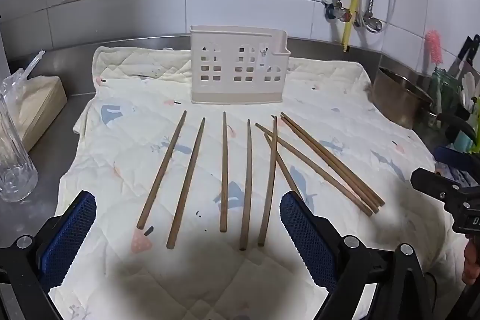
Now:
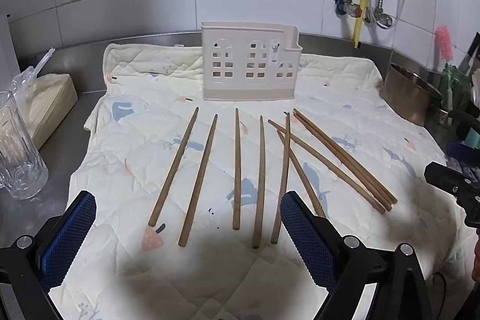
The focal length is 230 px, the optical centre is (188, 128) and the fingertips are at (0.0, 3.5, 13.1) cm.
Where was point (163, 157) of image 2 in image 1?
[151, 160]
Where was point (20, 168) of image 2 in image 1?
[10, 170]
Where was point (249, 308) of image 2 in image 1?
[239, 309]
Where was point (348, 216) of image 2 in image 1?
[335, 219]
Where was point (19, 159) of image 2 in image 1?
[9, 162]
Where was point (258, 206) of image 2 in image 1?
[245, 209]
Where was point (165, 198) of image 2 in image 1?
[153, 201]
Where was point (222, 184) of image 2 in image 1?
[209, 187]
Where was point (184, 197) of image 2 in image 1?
[171, 200]
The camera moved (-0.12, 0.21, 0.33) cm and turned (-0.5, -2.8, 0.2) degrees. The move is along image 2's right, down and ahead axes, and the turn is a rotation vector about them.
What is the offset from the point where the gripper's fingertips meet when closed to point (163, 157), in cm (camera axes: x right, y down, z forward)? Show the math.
Same point in image 1: (151, 160)
Lens distortion: small
Without the rotation = (151, 160) rotated by (0.5, 2.8, -0.2) degrees = (163, 158)
Shift in y = 158 - 157 = 1 px, too small to triangulate
Estimated depth ~ 31.1 cm
Right of the camera = (x - centre x) * depth / focal length = (163 - 188) * 31.1 / 230 = -3.4 cm
Down from the camera = (y - centre y) * depth / focal length = (157 - 128) * 31.1 / 230 = 3.9 cm
Offset = (right, down, depth) - fingertips = (-3.4, 3.9, 31.1) - (0.0, 3.5, 13.1) = (-3.4, 0.4, 18.0) cm
Is that point where the fingertips would close? no
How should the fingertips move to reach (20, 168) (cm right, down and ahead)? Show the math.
Same point in image 1: (10, 170)
Lens distortion: too large to triangulate
Estimated depth ~ 25.5 cm
Right of the camera ~ -23.4 cm
Down from the camera ~ 5.5 cm
Offset = (right, down, depth) - fingertips = (-23.4, 5.5, 25.5) - (0.0, 3.5, 13.1) = (-23.4, 2.0, 12.4) cm
Is that point where the fingertips would close? no
